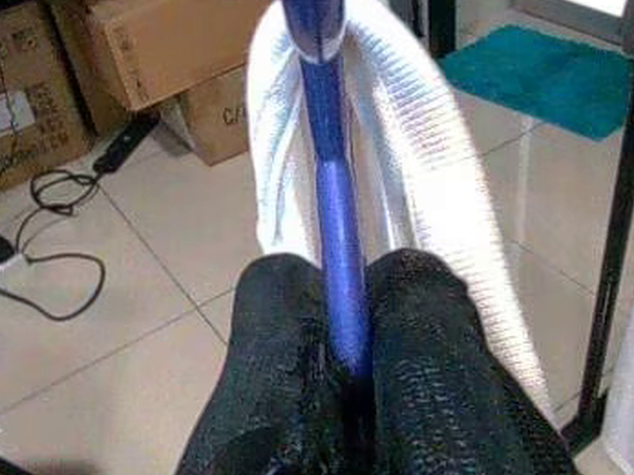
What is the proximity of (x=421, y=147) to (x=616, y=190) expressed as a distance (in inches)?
29.07

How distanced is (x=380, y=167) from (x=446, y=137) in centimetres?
1.2

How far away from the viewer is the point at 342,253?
0.09 meters

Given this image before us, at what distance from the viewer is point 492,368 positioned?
0.246ft

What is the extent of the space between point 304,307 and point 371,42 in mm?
54

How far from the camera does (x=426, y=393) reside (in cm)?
6.7

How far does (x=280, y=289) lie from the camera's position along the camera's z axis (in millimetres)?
88

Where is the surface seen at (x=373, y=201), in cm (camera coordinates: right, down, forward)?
(1.0, -0.6, 12.7)

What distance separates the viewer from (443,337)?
0.07 meters

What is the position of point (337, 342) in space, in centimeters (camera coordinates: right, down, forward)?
(0.2, 1.1, 7.9)

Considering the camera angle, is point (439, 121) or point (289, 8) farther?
point (439, 121)

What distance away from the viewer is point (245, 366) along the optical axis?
0.241 ft

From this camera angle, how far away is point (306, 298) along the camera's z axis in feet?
0.28

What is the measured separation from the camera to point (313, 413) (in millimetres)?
66

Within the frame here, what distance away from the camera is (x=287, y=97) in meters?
0.12

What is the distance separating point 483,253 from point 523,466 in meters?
0.06

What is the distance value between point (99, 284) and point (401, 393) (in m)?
1.45

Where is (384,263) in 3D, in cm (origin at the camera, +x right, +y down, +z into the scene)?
(0.9, 0.3, 9.4)

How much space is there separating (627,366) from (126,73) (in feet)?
3.58
